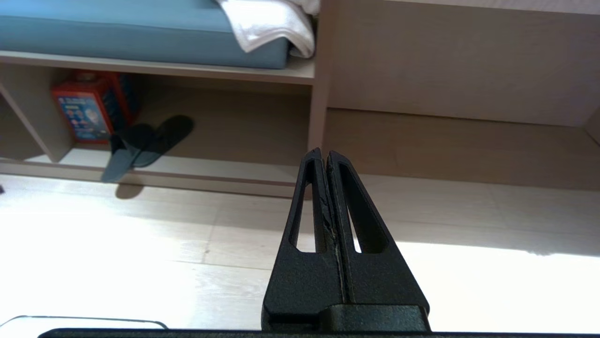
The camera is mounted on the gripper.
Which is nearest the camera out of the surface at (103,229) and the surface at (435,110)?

the surface at (103,229)

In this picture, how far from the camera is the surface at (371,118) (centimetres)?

130.8 cm

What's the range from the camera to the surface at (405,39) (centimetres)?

113.1 cm

